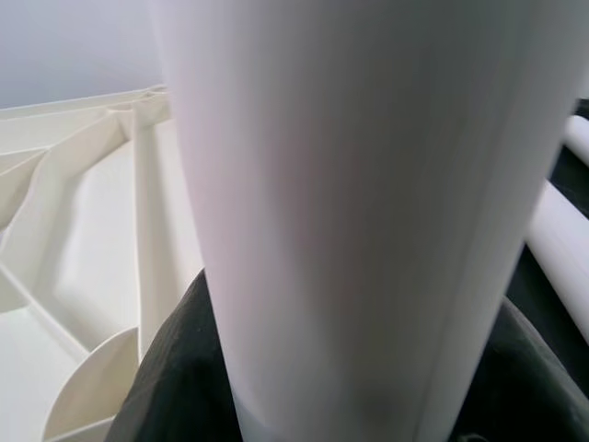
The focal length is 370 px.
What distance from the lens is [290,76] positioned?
0.134 ft

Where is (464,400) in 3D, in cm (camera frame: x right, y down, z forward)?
(2.9, 3.2, 6.4)

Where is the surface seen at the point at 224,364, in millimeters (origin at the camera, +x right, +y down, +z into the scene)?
(-12, 24, 62)

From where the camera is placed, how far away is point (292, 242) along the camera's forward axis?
5.1cm

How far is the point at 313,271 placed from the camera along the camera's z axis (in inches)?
2.05

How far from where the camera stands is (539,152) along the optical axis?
4.8cm

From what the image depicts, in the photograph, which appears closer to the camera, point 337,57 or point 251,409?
point 337,57

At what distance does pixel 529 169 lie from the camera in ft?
0.160

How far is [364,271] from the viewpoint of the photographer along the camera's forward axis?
2.06 inches

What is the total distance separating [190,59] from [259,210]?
21mm

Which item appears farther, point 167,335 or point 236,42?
point 167,335

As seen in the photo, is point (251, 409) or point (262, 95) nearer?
point (262, 95)

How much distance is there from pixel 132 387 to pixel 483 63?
0.065 m

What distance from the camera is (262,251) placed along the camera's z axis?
0.174 ft

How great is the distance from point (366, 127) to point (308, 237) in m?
0.016

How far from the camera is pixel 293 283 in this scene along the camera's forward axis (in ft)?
0.176

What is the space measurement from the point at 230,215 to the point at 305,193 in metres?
0.012

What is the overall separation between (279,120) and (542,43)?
0.029 metres

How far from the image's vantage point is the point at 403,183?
0.046m

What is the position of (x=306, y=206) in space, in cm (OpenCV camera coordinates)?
(0.1, -0.1, 4.8)

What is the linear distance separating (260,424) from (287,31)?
0.061 meters
